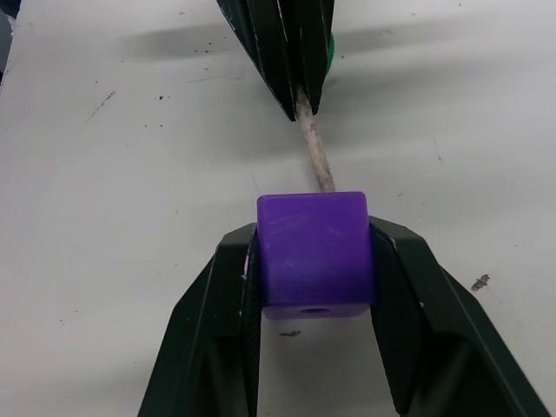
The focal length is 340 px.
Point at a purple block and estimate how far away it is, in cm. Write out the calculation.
Position in the image: (314, 252)
Endpoints: (311, 193), (319, 305)
Span in pixels = √((319 − 311)² + (305 − 193)²) = 112 px
Real span ≈ 2.7 cm
Distance = focal length × real span / span in pixels = 340 × 2.7 / 112 = 8.2 cm
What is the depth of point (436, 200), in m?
0.111
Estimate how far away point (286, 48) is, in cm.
10.0
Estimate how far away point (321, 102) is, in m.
0.128
